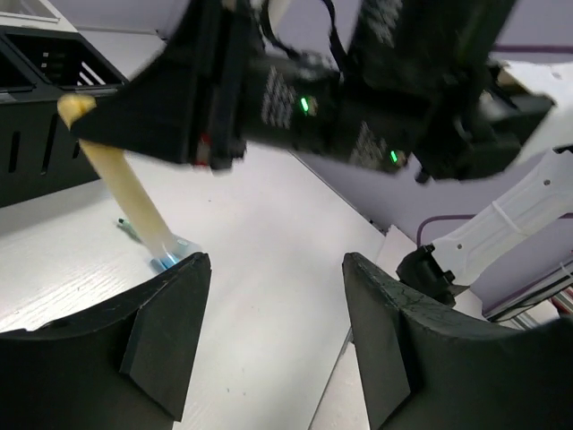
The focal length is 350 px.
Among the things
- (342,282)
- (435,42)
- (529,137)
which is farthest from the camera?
(342,282)

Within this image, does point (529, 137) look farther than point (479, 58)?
Yes

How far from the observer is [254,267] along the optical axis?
19.12 inches

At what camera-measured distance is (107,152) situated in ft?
0.719

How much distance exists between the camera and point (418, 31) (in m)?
0.155

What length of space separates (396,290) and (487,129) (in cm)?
15.7

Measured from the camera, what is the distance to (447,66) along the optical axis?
0.173m

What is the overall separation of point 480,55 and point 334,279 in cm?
42.7

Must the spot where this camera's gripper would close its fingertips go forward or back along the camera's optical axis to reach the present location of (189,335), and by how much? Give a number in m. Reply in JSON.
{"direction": "back", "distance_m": 0.029}

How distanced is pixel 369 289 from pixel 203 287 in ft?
0.230

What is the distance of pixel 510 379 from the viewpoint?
43 mm

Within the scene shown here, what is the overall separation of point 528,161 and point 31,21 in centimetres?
78.0

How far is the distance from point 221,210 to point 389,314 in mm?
460

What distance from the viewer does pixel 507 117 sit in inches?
8.27

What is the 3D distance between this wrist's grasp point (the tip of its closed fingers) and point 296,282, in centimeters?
37.2

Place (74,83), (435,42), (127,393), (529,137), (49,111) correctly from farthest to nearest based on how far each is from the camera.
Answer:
(74,83)
(49,111)
(529,137)
(435,42)
(127,393)

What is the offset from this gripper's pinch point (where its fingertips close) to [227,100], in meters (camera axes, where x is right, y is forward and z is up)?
(-0.027, 0.037, 0.080)

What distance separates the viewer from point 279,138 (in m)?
0.206

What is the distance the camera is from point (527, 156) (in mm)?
256

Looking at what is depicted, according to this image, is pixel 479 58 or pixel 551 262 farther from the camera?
pixel 551 262

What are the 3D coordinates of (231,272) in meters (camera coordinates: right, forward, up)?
(-0.075, 0.456, -0.068)

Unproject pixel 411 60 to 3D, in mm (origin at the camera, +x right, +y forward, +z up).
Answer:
(58, 164, 75)

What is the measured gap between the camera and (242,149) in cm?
21.5

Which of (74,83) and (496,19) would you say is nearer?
(496,19)

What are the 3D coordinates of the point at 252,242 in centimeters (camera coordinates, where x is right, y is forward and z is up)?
(-5.4, 51.6, -3.3)

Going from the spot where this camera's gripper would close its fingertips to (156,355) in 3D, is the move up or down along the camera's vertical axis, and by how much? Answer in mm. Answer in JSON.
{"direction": "down", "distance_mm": 19}

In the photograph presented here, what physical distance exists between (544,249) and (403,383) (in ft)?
2.609
